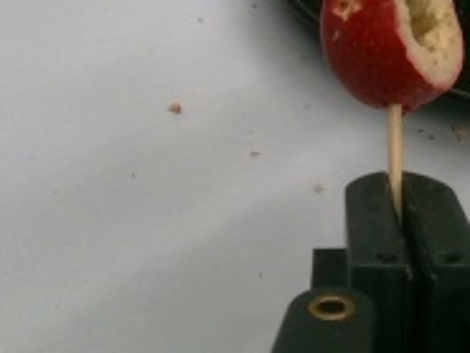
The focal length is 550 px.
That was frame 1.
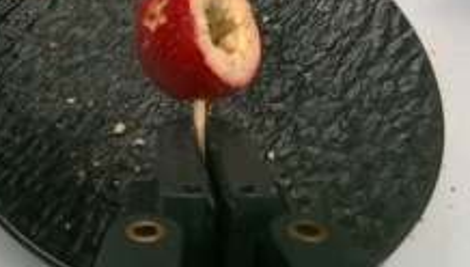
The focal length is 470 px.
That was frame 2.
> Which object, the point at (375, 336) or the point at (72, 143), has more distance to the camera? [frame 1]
The point at (72, 143) is the farther one.
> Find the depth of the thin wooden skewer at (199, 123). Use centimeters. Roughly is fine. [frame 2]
Maybe 10cm.
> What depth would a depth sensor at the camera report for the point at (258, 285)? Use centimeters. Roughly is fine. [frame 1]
It's roughly 15cm from the lens.
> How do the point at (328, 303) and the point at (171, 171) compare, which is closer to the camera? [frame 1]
Should be the point at (328, 303).
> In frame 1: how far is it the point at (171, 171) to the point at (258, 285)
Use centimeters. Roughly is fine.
Roughly 5cm in a straight line.
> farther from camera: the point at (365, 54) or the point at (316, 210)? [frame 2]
The point at (365, 54) sits farther back.
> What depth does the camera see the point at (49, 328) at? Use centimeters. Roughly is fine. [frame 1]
The depth is 15cm.
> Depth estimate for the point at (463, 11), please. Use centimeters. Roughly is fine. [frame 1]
Depth: 21cm.
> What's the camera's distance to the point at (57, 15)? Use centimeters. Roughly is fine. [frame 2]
Maybe 20cm.
